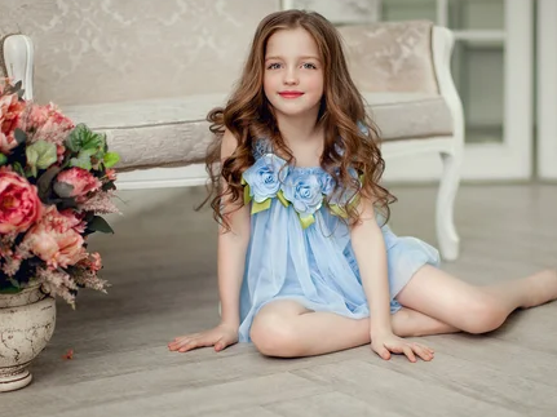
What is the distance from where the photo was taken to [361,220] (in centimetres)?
196

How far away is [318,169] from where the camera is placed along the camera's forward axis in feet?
6.52

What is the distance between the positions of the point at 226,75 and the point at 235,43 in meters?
0.10

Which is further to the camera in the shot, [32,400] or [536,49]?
[536,49]

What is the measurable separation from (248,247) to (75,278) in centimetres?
45

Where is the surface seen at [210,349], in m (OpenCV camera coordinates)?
(-0.14, 0.29, 1.97)

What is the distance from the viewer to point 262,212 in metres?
2.04

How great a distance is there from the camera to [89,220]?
1.74 metres

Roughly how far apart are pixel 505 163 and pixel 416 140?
175 centimetres

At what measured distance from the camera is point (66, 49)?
2.66 meters

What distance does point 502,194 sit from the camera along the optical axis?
13.4ft

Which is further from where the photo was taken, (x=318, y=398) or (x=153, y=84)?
(x=153, y=84)

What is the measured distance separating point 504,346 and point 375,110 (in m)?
0.86

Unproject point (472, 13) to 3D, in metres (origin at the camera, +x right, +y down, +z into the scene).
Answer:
(0.88, -0.89, 4.44)

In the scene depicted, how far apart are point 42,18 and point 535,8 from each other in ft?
10.8

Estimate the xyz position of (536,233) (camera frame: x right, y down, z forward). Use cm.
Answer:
(85, 8, 322)

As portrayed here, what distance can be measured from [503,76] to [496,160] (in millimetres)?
453

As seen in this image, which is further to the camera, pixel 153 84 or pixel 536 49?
pixel 536 49

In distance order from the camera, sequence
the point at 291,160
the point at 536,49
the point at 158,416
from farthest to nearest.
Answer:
the point at 536,49 > the point at 291,160 > the point at 158,416

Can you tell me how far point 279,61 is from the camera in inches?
76.5

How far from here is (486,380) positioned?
173 centimetres

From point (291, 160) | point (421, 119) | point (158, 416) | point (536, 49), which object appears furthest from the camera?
point (536, 49)

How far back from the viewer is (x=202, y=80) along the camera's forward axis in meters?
2.88
